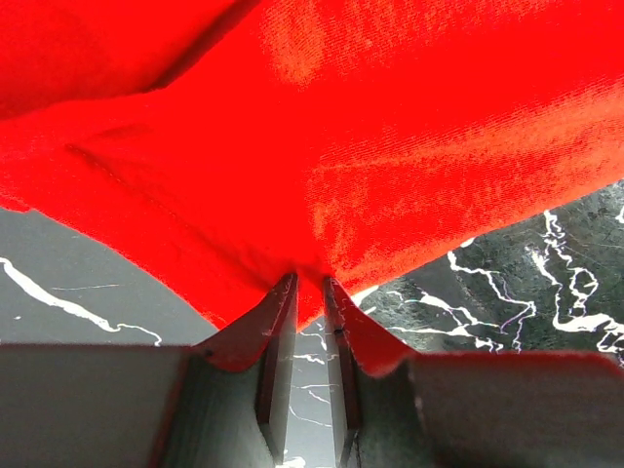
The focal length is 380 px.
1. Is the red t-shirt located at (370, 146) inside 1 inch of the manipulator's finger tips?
nope
